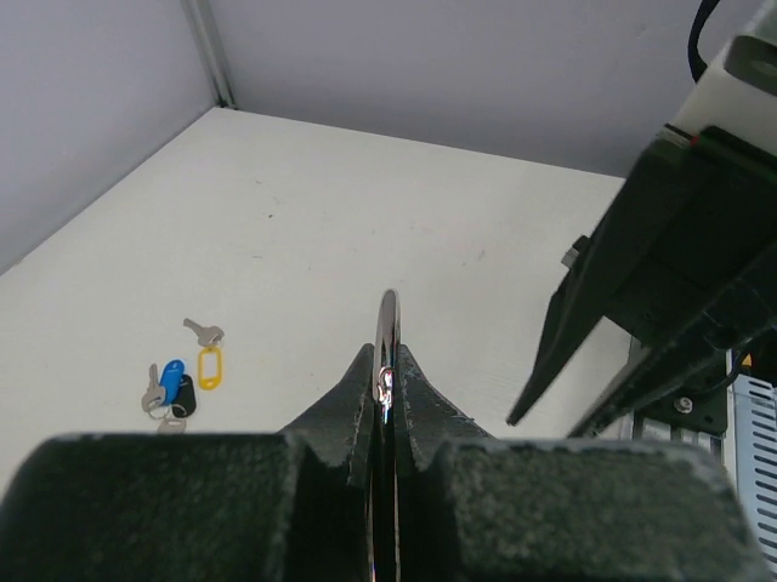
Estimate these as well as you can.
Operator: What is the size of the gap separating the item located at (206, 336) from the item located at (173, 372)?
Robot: 2.6cm
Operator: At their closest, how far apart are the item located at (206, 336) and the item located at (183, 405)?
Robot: 3.8cm
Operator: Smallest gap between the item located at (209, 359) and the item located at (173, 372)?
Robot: 1.3cm
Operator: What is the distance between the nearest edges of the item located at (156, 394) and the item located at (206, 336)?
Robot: 4.5cm
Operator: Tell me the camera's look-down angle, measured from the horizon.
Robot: 49 deg
